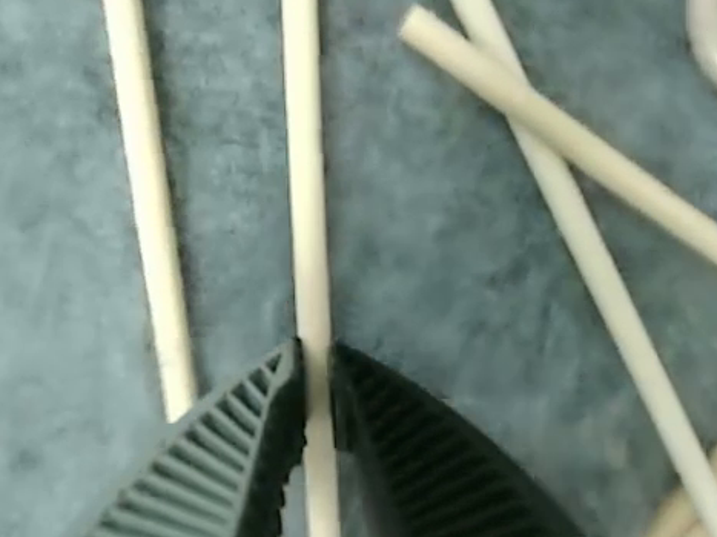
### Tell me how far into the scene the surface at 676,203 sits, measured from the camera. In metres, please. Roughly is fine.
Looks like 0.13 m.

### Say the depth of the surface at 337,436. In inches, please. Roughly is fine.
The camera is 5 in from the surface at 337,436.

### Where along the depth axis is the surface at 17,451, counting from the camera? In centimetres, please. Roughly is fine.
Roughly 13 cm from the viewpoint.

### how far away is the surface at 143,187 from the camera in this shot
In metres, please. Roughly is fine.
Looks like 0.12 m.

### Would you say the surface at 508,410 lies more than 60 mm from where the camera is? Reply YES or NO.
YES

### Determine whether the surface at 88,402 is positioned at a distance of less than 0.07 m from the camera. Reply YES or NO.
NO

